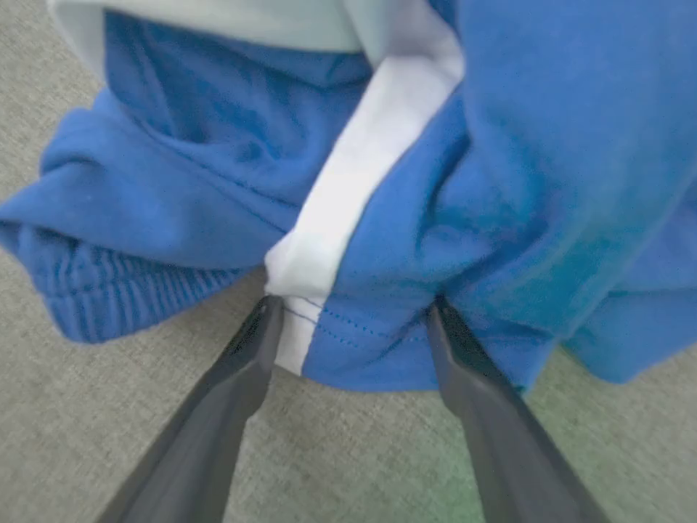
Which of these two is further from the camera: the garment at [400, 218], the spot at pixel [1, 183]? The spot at pixel [1, 183]
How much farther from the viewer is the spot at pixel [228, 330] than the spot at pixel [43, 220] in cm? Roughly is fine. ~3 centimeters
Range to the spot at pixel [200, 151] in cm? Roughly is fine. ~9 centimeters
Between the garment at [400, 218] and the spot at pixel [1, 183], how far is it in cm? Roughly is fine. ~12 centimeters
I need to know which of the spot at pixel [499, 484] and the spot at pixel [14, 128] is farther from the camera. The spot at pixel [14, 128]
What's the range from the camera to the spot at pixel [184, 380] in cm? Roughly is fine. ~9 centimeters
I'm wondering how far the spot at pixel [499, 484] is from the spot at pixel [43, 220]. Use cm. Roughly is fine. ~10 centimeters
